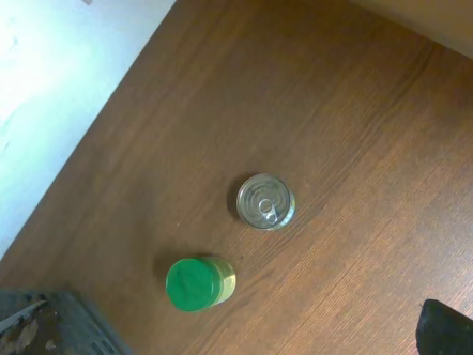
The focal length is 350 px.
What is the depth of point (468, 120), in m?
0.426
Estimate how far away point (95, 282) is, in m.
0.575
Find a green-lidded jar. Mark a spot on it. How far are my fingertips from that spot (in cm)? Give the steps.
Where the fingertips would meet: pixel (240, 318), depth ≈ 9.5 cm
Green-lidded jar: pixel (202, 278), depth ≈ 42.2 cm
Forward = object depth − fingertip depth = 42.2 − 9.5 = 32.7 cm
Right of the fingertips ≈ -4.6 cm
Down from the fingertips ≈ 7.1 cm
Straight-line distance = √(forward² + right² + down²) = √(32.7² + (-4.6)² + 7.1²) = 33.8 cm
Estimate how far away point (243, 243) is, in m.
0.500
